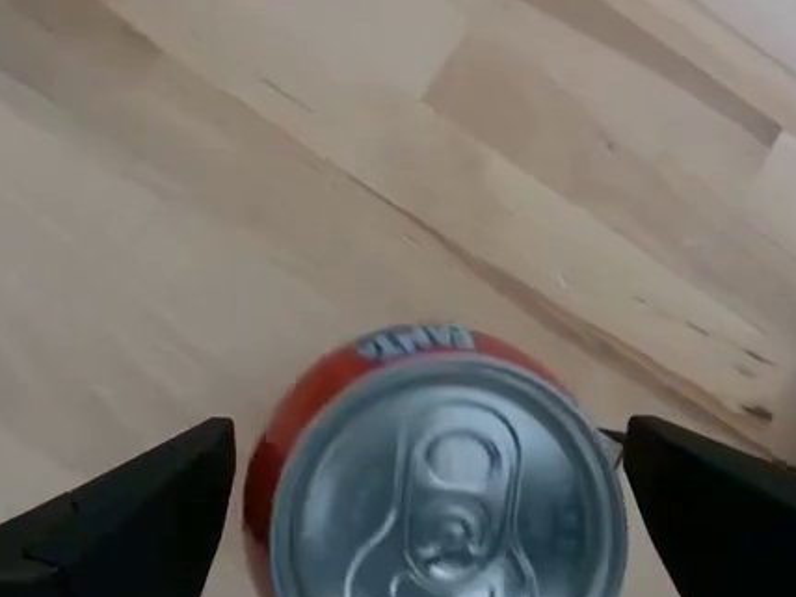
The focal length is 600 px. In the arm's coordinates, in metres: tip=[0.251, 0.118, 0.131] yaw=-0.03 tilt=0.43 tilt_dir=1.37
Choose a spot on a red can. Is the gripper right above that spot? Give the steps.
Red can: at (432, 508)
Spot straight below the gripper: (439, 437)
Offset right in the image ≈ -0.006 m
Offset up in the image ≈ -0.006 m
Image right, in the arm's axes = (cos(yaw), sin(yaw)) = (cos(-0.03), sin(-0.03)) = (1.000, -0.030)
Image up, in the arm's axes = (-sin(yaw), cos(yaw)) = (0.030, 1.000)
Move = offset right × image right + offset up × image up = -0.006 × (1.000, -0.030) + (-0.006) × (0.030, 1.000) = (-0.006, -0.006) m
Target = tip + move = (0.251, 0.118) + (-0.006, -0.006) = (0.245, 0.112) m
Length of the move = √((-0.006)² + (-0.006)²) = 0.008 m
Lined up (within 0.02 m)? 0.008 < 0.02, so yes
